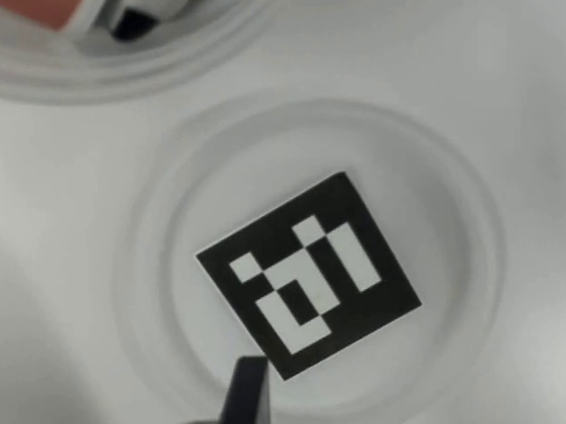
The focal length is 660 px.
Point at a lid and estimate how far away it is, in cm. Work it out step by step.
Position in the image: (313, 254)
Edge pixels: (135, 210), (489, 328)
Apparent size = √((489 − 135)² + (328 − 210)²) = 373 px
Real size ≈ 12.7 cm
Depth = focal length × real size ÷ apparent size = 660 × 12.7 ÷ 373 = 22.5 cm
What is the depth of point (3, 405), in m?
0.231
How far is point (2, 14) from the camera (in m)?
0.120
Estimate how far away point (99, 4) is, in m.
0.126
